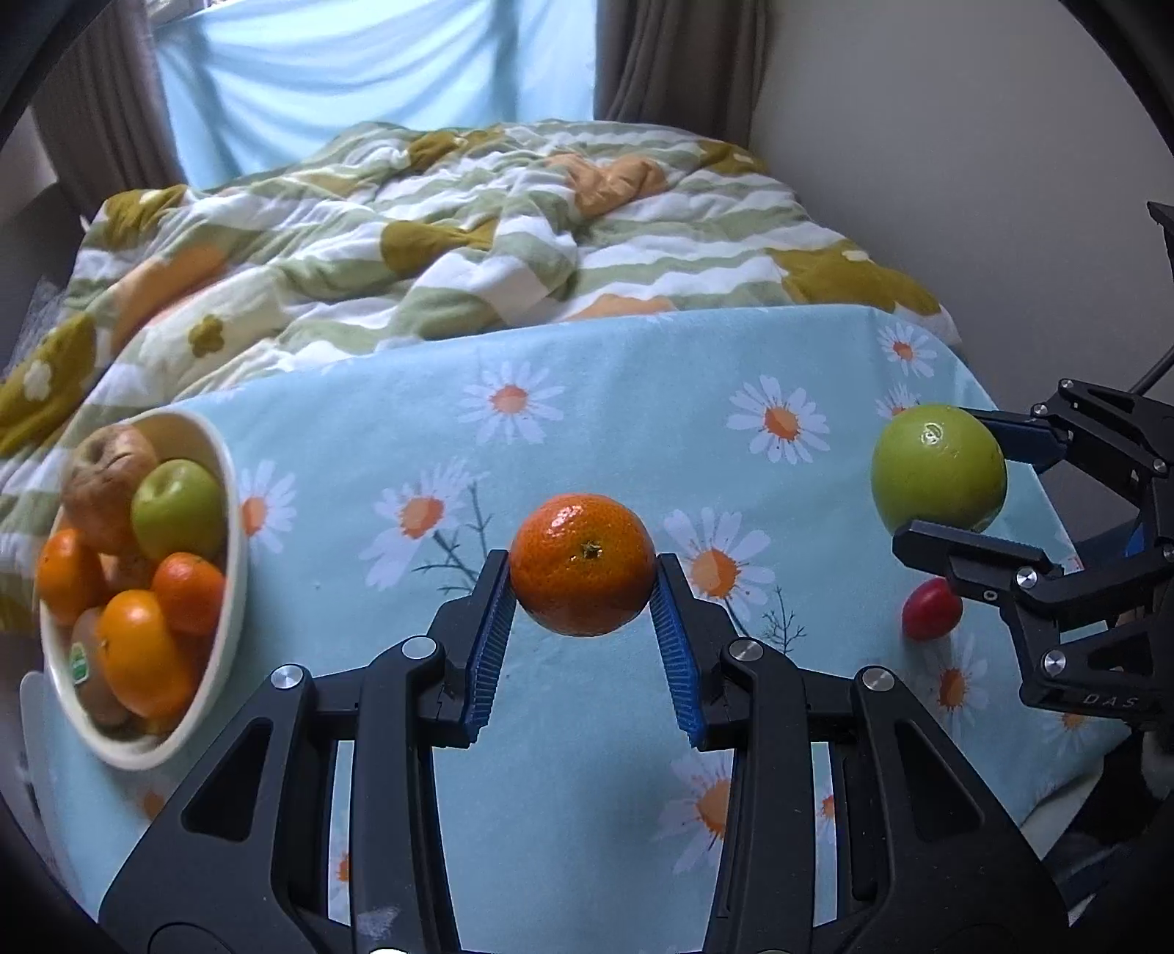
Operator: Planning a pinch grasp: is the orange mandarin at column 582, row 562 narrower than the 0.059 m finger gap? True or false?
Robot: true
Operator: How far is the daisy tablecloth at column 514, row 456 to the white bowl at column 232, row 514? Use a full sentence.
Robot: Between the daisy tablecloth at column 514, row 456 and the white bowl at column 232, row 514, the distance is 0.135 m.
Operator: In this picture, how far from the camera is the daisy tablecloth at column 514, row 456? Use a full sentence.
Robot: The scene depth at the daisy tablecloth at column 514, row 456 is 0.212 m.
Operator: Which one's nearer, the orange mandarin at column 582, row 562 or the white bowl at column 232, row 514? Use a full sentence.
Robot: Of the orange mandarin at column 582, row 562 and the white bowl at column 232, row 514, the camera is closer to the orange mandarin.
